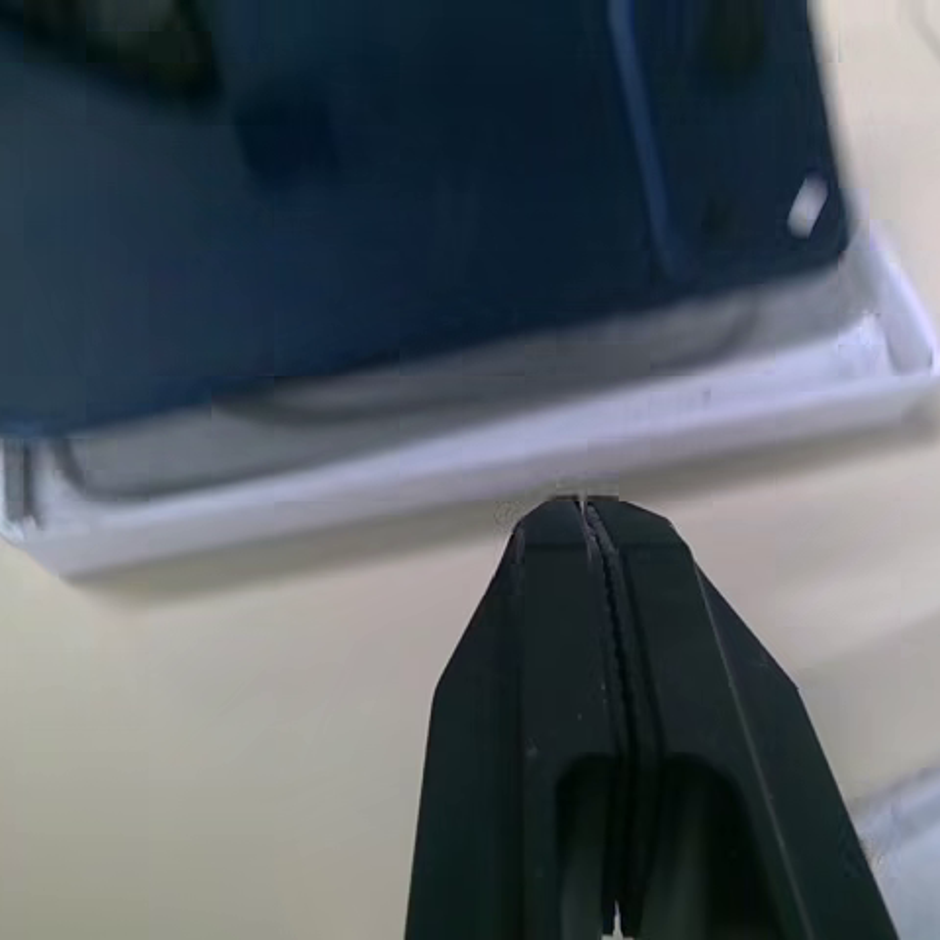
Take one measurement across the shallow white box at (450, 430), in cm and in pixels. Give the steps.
Actual size: about 20.9 cm
Endpoints: (9, 539), (927, 314)
Apparent size = sqrt((927 - 9)^2 + (539 - 314)^2) = 945 px
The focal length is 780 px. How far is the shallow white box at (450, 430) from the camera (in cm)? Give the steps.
Distance = focal length * actual size / apparent size = 780 * 20.9 / 945 = 17.3 cm
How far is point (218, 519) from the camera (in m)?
0.144
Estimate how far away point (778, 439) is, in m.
0.173
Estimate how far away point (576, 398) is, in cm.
17.1
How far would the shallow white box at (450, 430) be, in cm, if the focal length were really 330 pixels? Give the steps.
Distance = focal length * actual size / apparent size = 330 * 20.9 / 945 = 7.3 cm
